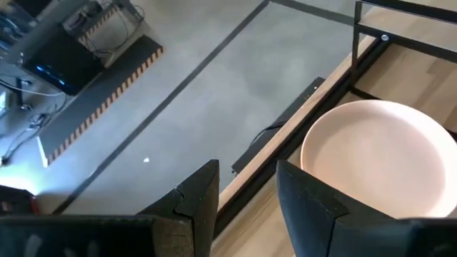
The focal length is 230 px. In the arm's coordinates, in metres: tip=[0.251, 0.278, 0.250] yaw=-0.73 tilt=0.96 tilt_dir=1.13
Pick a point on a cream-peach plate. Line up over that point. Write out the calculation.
Cream-peach plate: at (378, 157)
Spot straight below the gripper: (312, 237)
Error right in the image ≈ 0.108 m
Error up in the image ≈ 0.098 m
Image right, in the arm's axes = (cos(yaw), sin(yaw)) = (cos(-0.73), sin(-0.73)) = (0.745, -0.667)
Image up, in the arm's axes = (-sin(yaw), cos(yaw)) = (0.667, 0.745)
Move = error right × image right + error up × image up = 0.108 × (0.745, -0.667) + 0.098 × (0.667, 0.745) = (0.146, 0.001) m
Goal = tip + move = (0.251, 0.278) + (0.146, 0.001) = (0.397, 0.279) m
Length of the move = √(0.146² + 0.001²) = 0.146 m
Lined up before the move (within 0.02 m)? 0.146 ≥ 0.02, so no
